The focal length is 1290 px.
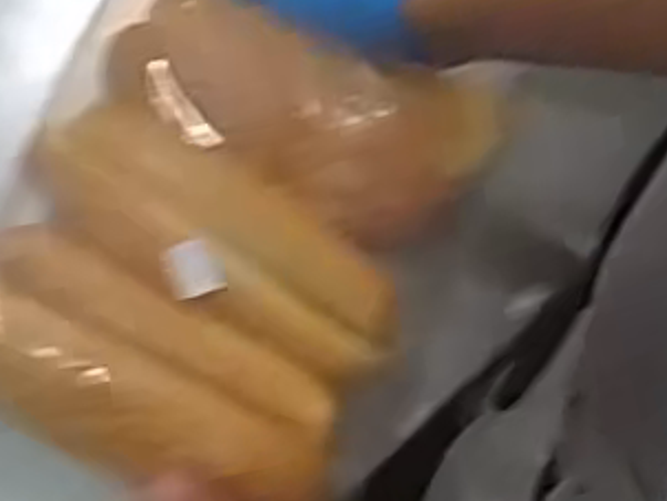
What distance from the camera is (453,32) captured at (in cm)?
57.5

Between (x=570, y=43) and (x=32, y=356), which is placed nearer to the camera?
(x=32, y=356)

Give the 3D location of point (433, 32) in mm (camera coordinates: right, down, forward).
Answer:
(42, -95, 576)

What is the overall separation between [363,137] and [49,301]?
0.15 m

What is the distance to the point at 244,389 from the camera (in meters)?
0.53

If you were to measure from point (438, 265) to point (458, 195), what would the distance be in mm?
37

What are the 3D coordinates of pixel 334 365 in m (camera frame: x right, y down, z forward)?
(0.000, 0.050, 0.560)

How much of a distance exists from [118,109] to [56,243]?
0.209ft

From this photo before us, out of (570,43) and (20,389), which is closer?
(20,389)

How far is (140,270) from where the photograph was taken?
0.54 metres

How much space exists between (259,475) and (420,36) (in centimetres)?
20.4

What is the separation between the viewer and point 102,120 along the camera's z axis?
545 mm

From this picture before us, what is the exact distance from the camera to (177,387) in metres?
0.52

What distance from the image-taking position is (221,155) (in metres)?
0.56

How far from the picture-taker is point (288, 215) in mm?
556

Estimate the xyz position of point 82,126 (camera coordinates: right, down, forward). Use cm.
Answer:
(-10.7, -5.3, 54.4)

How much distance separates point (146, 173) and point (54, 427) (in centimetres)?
11.5

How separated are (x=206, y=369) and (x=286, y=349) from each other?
0.118ft

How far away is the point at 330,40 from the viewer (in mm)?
578

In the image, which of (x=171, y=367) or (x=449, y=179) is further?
(x=449, y=179)

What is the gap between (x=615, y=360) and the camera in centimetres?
34.7
